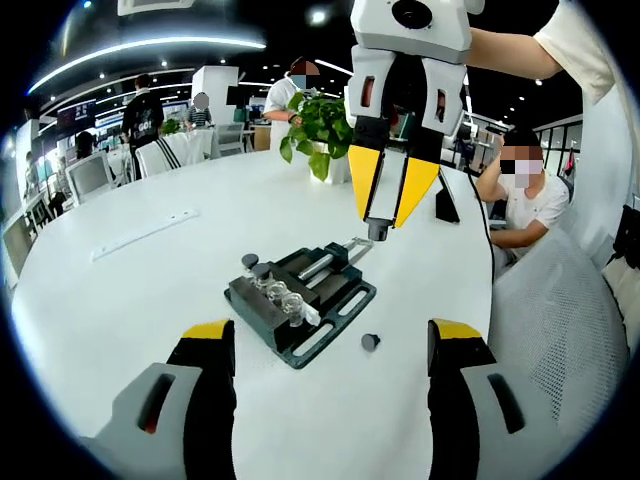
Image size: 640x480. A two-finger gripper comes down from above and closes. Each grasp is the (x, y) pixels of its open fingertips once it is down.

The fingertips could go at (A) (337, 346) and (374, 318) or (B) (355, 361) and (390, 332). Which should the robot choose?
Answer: B

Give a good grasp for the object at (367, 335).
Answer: [[358, 352], [380, 333]]

